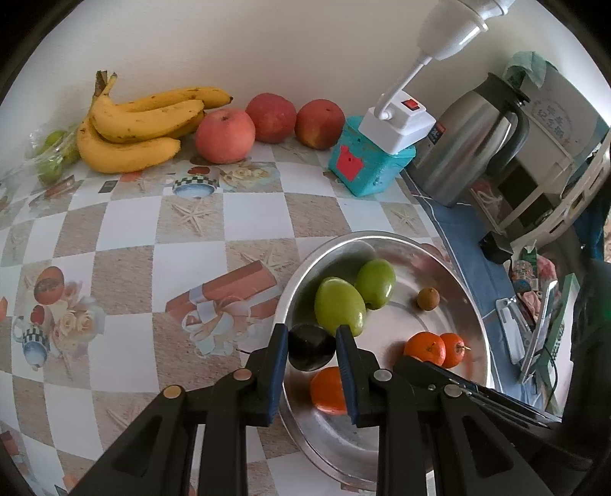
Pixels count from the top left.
### For the log: distance between the dark round fruit at (309, 352) and the metal bowl at (473, 328)? Measure in mm.
208 millimeters.

### For the log: distance between the surface at (225, 151) and the surface at (262, 355)? Measure in mm.
220 millimeters.

### For the log: distance between the surface at (411, 138) and the surface at (256, 439)? Measure in mm.
315 millimeters.

### For the log: distance between the surface at (278, 382) and the surface at (146, 127)? Measure in mm.
276 millimeters.

